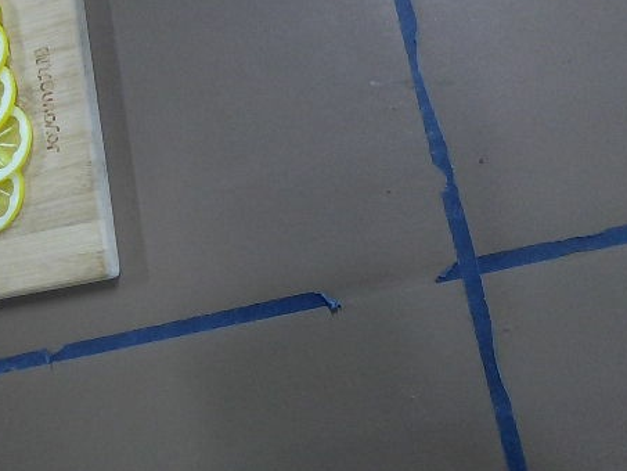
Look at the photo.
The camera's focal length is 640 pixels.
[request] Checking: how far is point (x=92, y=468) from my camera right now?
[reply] 15.8in
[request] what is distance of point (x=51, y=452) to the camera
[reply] 16.0in
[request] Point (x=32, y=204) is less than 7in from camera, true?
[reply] No
